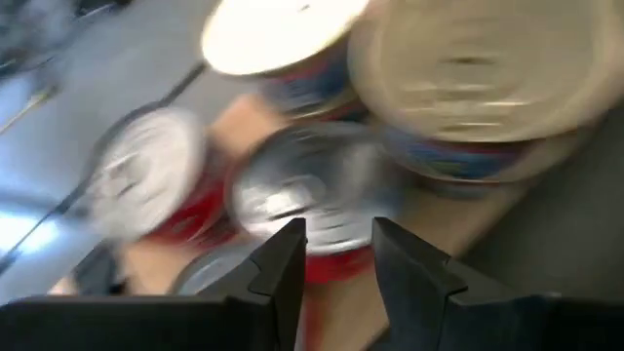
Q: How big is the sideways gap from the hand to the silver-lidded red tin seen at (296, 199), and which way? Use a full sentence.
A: The side-to-side move that centers the gripper on the silver-lidded red tin seen at (296, 199) is 20 mm to the left.
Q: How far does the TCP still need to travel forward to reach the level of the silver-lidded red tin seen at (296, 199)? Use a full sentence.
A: Looking down the gripper's axis, the fingertips are behind the silver-lidded red tin seen at (296, 199) by 59 mm.
